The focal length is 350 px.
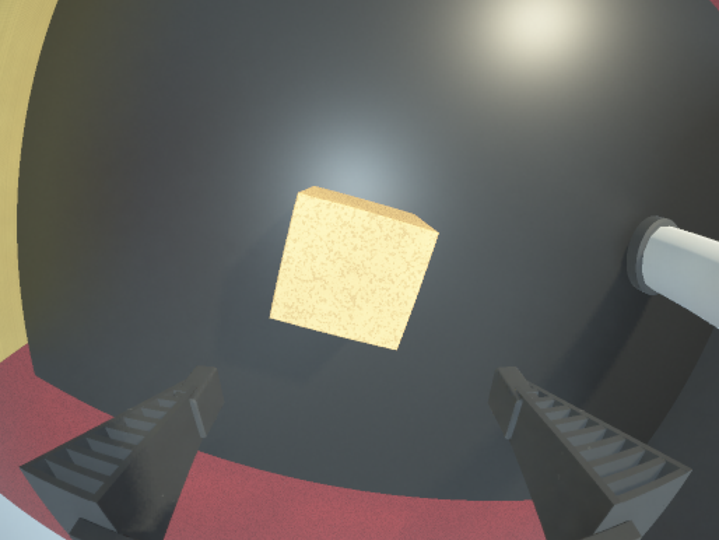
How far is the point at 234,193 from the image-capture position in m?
0.282

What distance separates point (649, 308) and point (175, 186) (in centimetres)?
54.6

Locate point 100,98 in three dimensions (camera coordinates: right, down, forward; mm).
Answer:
(-258, -174, 247)

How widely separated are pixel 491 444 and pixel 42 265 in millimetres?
598

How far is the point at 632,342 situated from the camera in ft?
1.103

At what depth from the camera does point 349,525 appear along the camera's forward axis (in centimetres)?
169.7

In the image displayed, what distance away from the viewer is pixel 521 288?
0.312m

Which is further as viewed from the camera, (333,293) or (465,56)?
(465,56)

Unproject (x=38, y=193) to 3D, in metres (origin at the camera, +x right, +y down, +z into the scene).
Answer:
(-0.370, -0.092, 0.270)

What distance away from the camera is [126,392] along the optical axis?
0.344m

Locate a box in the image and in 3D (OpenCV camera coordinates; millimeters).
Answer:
(351, 267), at (-5, -1, 210)

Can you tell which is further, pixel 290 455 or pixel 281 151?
pixel 290 455

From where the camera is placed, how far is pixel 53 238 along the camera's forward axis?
0.286 m

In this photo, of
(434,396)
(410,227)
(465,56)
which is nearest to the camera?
(410,227)

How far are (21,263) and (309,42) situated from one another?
1.425ft

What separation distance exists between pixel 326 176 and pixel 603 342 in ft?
1.182

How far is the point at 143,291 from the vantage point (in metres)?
0.306

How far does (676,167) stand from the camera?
273mm
